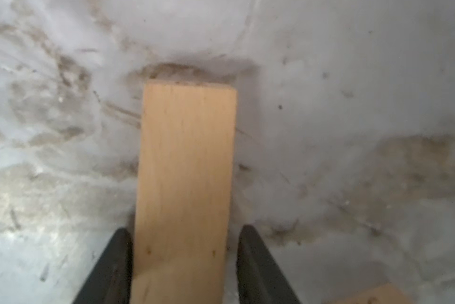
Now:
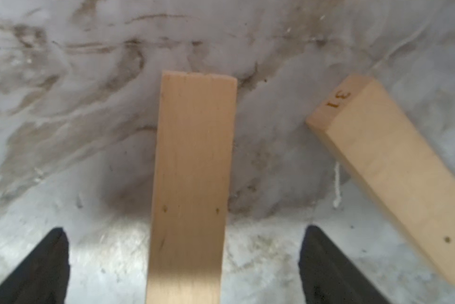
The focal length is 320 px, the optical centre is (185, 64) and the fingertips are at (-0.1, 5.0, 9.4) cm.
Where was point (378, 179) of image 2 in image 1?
out of view
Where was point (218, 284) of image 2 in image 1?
out of view
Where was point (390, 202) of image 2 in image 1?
out of view
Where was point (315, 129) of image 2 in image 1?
out of view
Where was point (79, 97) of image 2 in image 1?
[94, 163]
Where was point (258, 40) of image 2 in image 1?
[310, 197]
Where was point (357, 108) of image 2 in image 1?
out of view
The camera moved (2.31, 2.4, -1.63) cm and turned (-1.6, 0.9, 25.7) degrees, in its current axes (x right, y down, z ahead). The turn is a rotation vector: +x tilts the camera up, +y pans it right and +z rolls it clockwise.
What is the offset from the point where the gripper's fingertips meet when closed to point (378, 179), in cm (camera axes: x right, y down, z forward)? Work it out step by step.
Same point in image 1: out of view, so can't triangulate
Depth by eye ≈ 11.0 cm
Right of the camera ≈ 6.7 cm
Down from the camera ≈ 3.7 cm
From the fingertips = (right, down, depth) − fingertips = (6.7, 3.7, 11.0) − (-0.1, 5.0, 9.4) = (6.8, -1.3, 1.6) cm
Between the fingers? no
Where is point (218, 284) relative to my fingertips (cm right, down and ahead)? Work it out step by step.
Same point in image 1: out of view, so can't triangulate
Depth by eye ≈ 10.6 cm
Right of the camera ≈ 1.1 cm
Down from the camera ≈ 6.8 cm
From the fingertips = (right, down, depth) − fingertips = (1.1, 6.8, 10.6) − (-0.1, 5.0, 9.4) = (1.2, 1.8, 1.2) cm
Between the fingers? no
